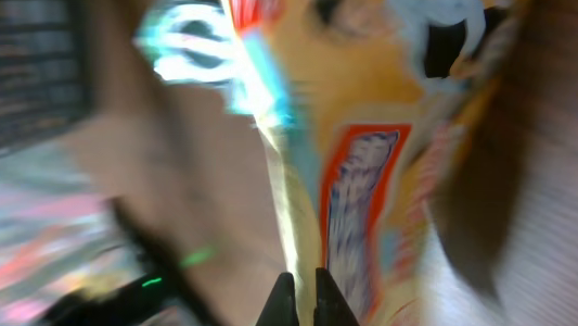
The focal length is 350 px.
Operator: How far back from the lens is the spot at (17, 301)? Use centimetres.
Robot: 105.2 centimetres
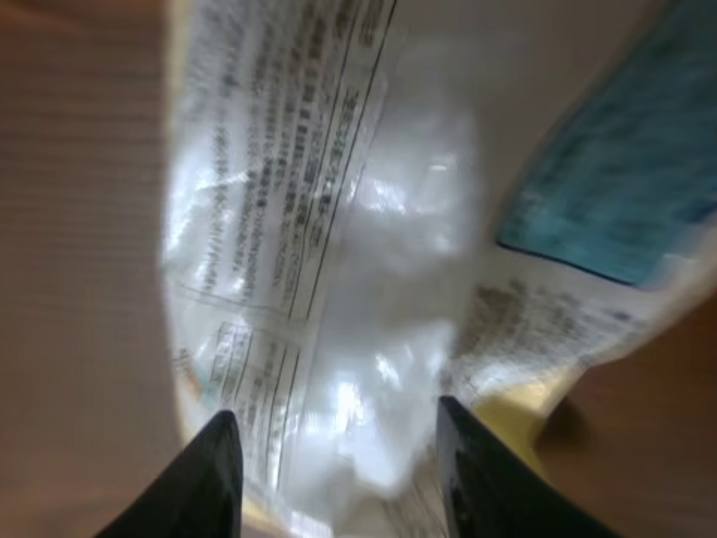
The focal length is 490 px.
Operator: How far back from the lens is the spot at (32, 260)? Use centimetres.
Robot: 13.5 centimetres
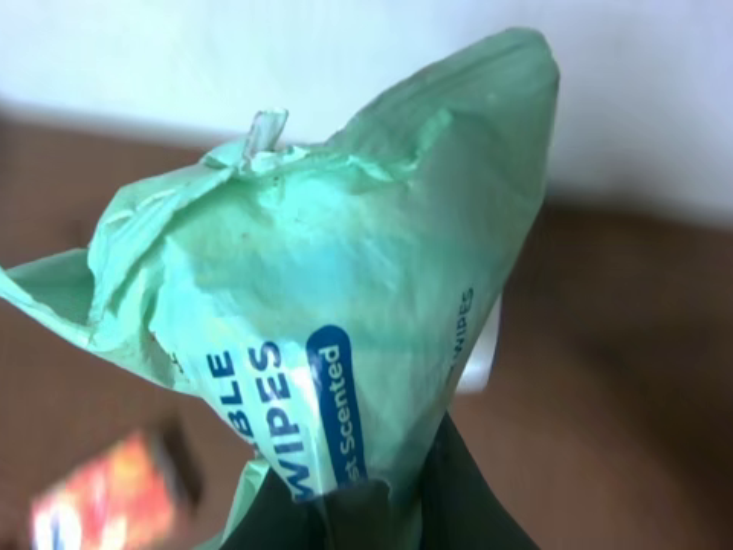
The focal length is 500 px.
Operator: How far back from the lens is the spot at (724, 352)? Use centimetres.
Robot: 28.7 centimetres
